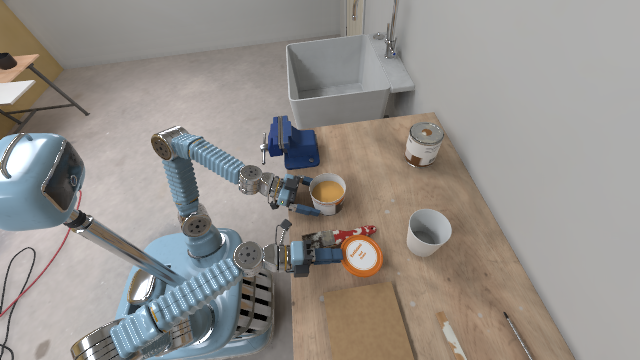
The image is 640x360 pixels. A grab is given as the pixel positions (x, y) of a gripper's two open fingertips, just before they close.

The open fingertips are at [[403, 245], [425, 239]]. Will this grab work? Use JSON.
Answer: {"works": true}

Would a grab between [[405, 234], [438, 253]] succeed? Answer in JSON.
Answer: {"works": true}

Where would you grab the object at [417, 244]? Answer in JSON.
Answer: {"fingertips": [[404, 237], [439, 252]]}

